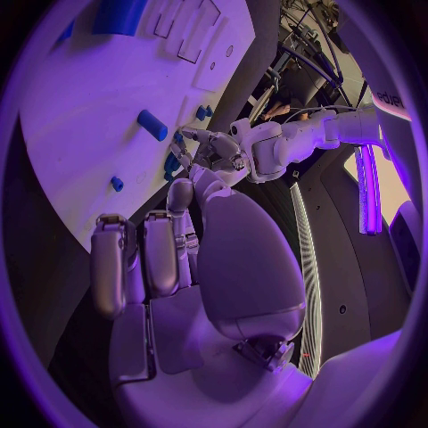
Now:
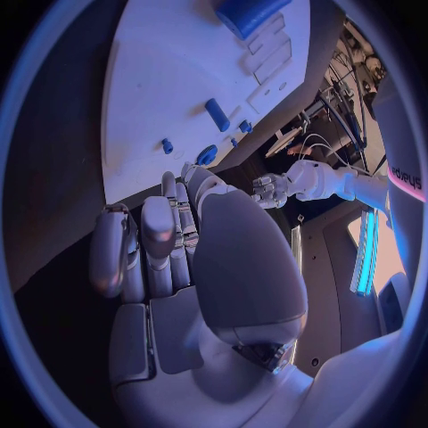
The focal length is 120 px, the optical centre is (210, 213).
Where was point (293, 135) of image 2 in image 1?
[267, 96]
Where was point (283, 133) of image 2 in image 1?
[257, 97]
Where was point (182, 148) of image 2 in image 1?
[139, 172]
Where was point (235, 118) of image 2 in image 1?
[186, 110]
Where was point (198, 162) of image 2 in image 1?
[167, 171]
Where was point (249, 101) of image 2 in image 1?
[194, 85]
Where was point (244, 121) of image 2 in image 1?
[200, 108]
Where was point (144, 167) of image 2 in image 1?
[108, 210]
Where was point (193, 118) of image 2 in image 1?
[132, 141]
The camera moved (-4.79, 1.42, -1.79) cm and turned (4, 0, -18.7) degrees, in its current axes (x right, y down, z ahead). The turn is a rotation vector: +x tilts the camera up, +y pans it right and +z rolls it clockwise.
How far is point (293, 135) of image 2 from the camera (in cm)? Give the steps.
Match in image 1: (267, 96)
Lens distortion: too large to triangulate
Depth ≈ 125.9 cm
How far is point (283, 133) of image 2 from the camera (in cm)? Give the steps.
Match in image 1: (257, 97)
Lens distortion: too large to triangulate
Depth ≈ 141.6 cm
